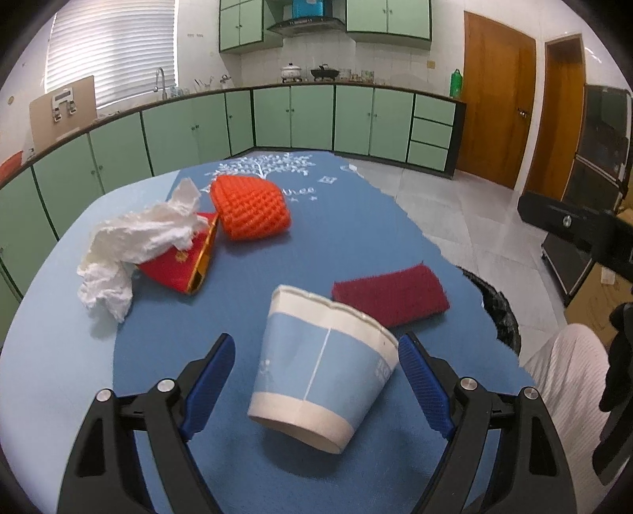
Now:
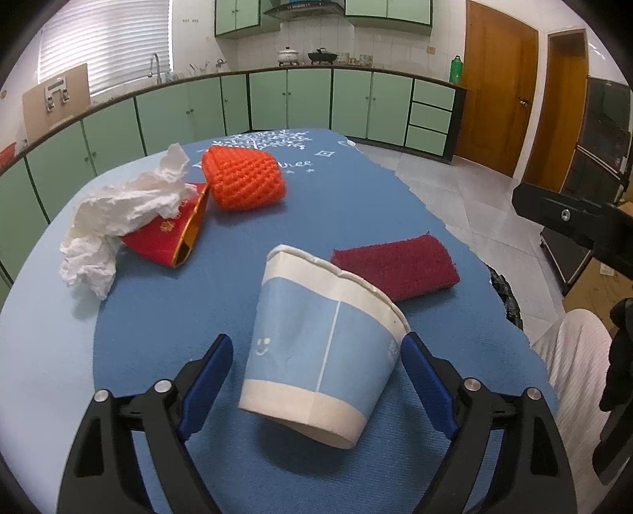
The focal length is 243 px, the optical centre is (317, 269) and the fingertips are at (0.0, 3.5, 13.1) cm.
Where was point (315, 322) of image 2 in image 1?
[307, 347]
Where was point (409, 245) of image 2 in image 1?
[403, 275]
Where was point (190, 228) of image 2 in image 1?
[202, 258]
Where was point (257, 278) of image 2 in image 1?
[265, 309]
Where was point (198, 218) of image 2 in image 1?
[209, 248]
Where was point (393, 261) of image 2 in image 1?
[387, 290]
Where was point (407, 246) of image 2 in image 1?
[401, 276]
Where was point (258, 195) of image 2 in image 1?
[265, 227]
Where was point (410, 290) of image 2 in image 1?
[402, 316]
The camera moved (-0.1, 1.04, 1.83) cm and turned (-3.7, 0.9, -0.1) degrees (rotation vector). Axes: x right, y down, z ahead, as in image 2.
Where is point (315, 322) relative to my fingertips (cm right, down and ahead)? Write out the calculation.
In image 1: (307, 347)
Lens distortion: too large to triangulate
Depth ≈ 9.4 cm
Right of the camera = (x - centre x) × depth / focal length = (315 - 317) × 9.4 / 243 = -0.1 cm
Down from the camera = (y - centre y) × depth / focal length = (322 - 269) × 9.4 / 243 = 2.1 cm
From the fingertips = (right, down, depth) - fingertips = (-0.1, 2.1, 9.4) - (0.0, 3.5, 13.1) = (-0.1, -1.4, -3.7) cm
Between the fingers? no
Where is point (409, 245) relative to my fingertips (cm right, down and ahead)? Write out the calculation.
In image 1: (403, 275)
Lens distortion: too large to triangulate
Depth ≈ 16.0 cm
Right of the camera ≈ 6.4 cm
Down from the camera ≈ -1.7 cm
From the fingertips = (right, down, depth) - fingertips = (6.4, -1.7, 16.0) - (0.0, 3.5, 13.1) = (6.4, -5.2, 2.9) cm
Between the fingers? no
